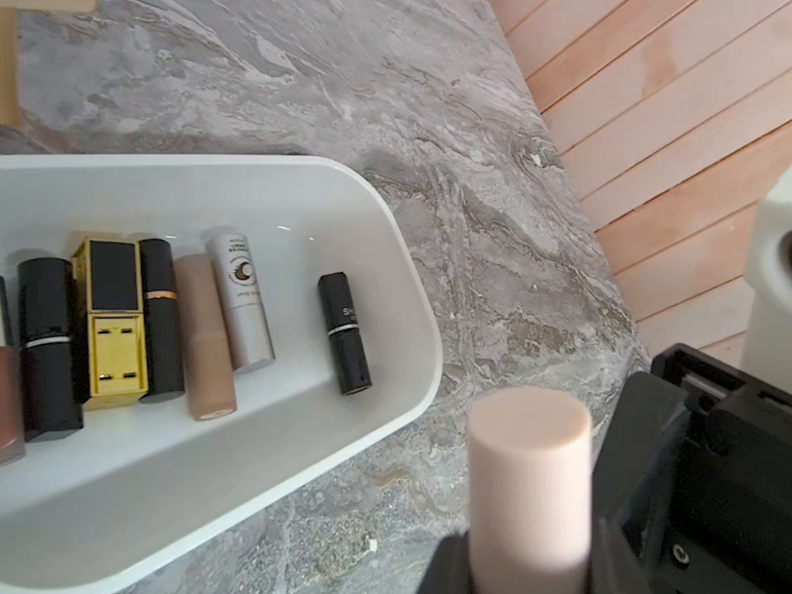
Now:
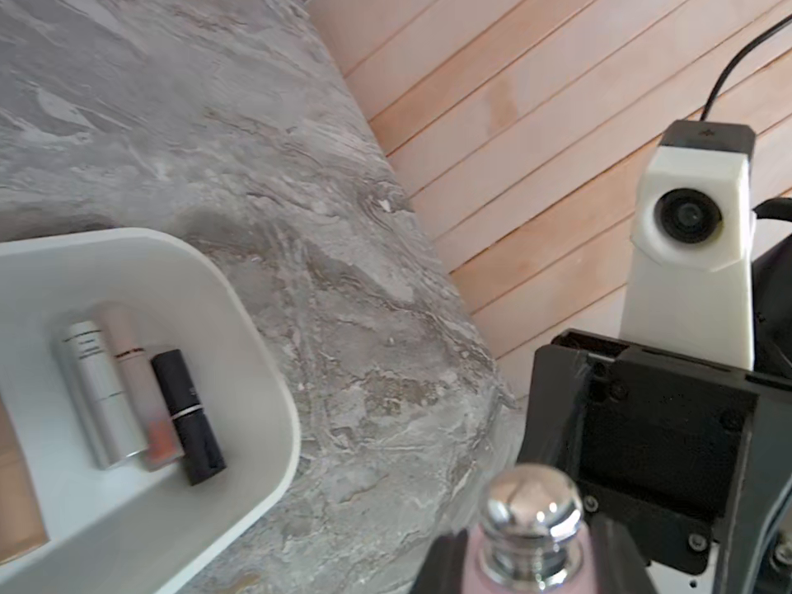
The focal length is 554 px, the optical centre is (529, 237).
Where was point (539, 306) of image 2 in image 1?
[685, 272]
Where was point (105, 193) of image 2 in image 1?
[303, 127]
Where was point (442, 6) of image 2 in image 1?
out of view
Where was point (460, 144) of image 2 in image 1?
[613, 102]
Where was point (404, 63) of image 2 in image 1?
[563, 20]
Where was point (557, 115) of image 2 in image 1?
[719, 72]
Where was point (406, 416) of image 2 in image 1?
[544, 359]
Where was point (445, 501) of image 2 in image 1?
hidden
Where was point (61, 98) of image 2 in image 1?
[274, 45]
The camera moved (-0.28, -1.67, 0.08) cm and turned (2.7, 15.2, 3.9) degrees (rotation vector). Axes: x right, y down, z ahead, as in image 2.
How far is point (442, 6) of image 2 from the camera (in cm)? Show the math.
Same point in image 1: out of view, so can't triangulate
Depth by eye ≈ 74.4 cm
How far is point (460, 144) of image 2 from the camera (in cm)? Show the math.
Same point in image 1: (613, 102)
Lens distortion: small, but non-square pixels can throw off triangulation
Depth by eye ≈ 76.3 cm
